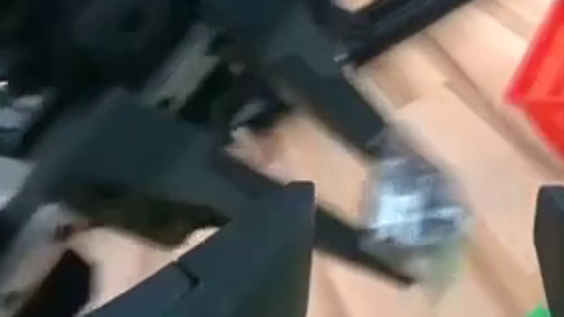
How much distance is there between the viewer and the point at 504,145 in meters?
0.40

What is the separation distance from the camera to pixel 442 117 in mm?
459

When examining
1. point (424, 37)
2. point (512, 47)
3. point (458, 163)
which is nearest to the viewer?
point (458, 163)

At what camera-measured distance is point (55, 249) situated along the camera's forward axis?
17.4cm

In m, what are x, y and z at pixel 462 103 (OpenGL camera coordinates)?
(0.131, 0.040, -0.458)

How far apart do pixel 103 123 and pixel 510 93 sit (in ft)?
0.83

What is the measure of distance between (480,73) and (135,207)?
372 mm

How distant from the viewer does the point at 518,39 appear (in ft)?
1.58

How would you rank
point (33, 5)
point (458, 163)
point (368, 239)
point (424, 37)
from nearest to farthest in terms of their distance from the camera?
point (368, 239) < point (33, 5) < point (458, 163) < point (424, 37)

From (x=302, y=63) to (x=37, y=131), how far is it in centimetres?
6.4

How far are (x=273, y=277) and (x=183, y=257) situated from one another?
0.42 inches

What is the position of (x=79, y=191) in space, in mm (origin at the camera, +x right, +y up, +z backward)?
(-43, -7, -151)

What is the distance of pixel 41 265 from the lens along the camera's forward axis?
0.17 metres

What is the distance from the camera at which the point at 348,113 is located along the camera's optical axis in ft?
0.48

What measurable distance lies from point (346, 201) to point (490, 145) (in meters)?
0.10

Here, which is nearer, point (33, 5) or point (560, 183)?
point (33, 5)

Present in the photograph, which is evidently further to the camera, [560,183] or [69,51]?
[560,183]

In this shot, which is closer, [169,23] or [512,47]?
[169,23]

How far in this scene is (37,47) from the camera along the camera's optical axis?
162 millimetres

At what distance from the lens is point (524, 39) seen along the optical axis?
48.0cm

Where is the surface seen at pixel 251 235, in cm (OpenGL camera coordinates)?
(-0.3, -0.9, -8.4)

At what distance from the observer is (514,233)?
34.4 centimetres

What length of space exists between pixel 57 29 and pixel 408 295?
25.1 cm
